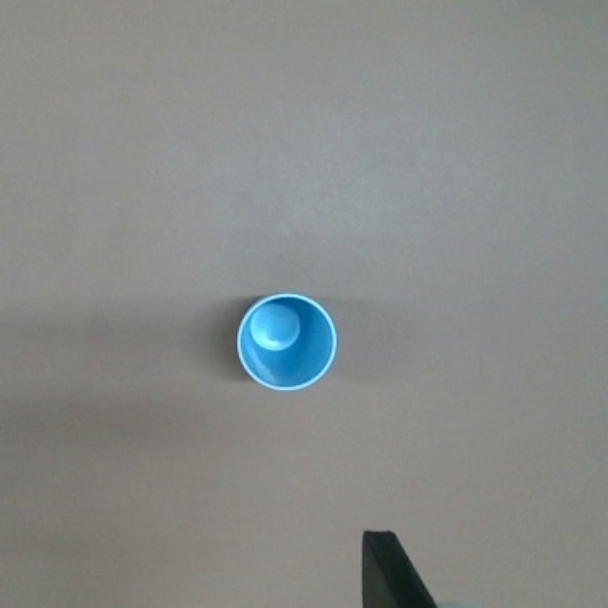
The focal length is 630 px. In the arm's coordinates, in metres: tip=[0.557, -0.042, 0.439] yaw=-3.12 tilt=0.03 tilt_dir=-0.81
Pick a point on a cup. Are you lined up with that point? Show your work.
Cup: pixel (286, 343)
Where the gripper would land: (213, 334)
Offset right in the picture ≈ 0.070 m
Offset up in the picture ≈ -0.010 m
Picture right, in the arm's axes = (cos(yaw), sin(yaw)) = (cos(-3.12), sin(-3.12)) = (-1.000, -0.022)
Picture up, in the arm's axes = (-sin(yaw), cos(yaw)) = (0.022, -1.000)
Move = offset right × picture right + offset up × picture up = 0.070 × (-1.000, -0.022) + (-0.010) × (0.022, -1.000) = (-0.070, 0.008) m
New position = tip + move = (0.557, -0.042) + (-0.070, 0.008) = (0.487, -0.034) m
Length of the move = √((-0.070)² + 0.008²) = 0.070 m
Lined up (within 0.02 m)? 0.070 ≥ 0.02, so no
